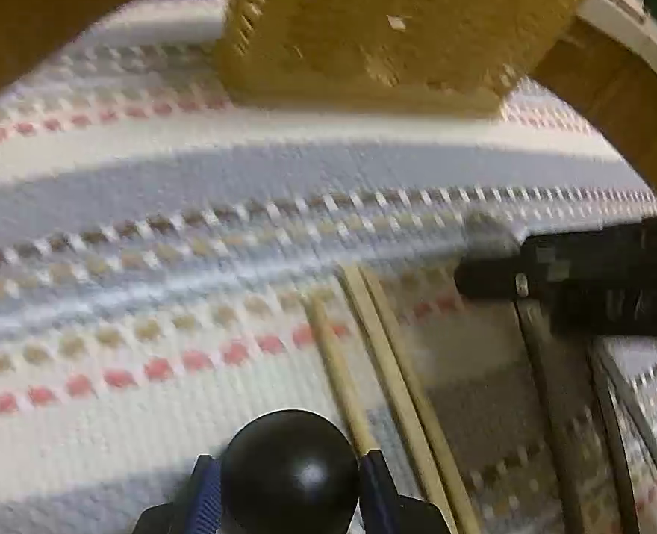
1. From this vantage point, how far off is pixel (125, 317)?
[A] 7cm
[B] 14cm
B
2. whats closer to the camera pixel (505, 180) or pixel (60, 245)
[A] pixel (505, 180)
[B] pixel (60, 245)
B
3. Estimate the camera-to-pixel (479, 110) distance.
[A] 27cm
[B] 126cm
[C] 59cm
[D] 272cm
A
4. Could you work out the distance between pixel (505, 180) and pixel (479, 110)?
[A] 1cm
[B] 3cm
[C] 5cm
C
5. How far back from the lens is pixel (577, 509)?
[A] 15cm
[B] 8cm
A
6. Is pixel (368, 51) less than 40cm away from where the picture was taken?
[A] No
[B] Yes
B
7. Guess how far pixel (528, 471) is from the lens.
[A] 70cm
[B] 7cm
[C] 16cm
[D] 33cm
C
